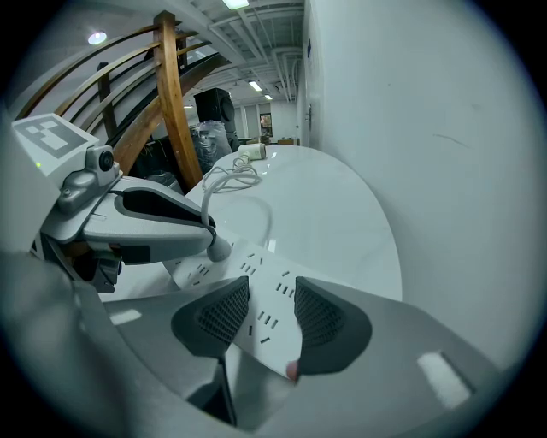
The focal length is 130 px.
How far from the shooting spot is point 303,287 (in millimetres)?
84

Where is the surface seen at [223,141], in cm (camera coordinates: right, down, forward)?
(-66.2, -101.9, 155.4)

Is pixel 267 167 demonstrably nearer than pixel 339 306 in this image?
No

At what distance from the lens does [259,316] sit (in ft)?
0.301

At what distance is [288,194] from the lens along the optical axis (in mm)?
292

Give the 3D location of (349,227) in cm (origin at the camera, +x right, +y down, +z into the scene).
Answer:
(12.7, 1.8, 19.7)

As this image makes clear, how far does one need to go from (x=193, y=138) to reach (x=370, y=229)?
1.730 metres

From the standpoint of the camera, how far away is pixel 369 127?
25.3cm

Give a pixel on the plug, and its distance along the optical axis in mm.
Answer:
[219, 247], 135 mm

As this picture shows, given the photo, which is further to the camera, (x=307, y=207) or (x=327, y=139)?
(x=327, y=139)

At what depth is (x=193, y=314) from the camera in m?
0.048

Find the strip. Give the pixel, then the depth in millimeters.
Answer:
[256, 291], 109 millimeters

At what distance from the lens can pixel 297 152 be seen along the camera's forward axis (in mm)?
608

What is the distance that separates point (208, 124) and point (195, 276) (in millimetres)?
1751

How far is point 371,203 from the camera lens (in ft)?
0.792

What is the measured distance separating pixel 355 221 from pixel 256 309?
205 millimetres

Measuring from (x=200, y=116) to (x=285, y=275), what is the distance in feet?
8.789

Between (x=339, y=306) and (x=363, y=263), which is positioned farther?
(x=363, y=263)

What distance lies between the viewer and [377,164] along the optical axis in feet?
0.814
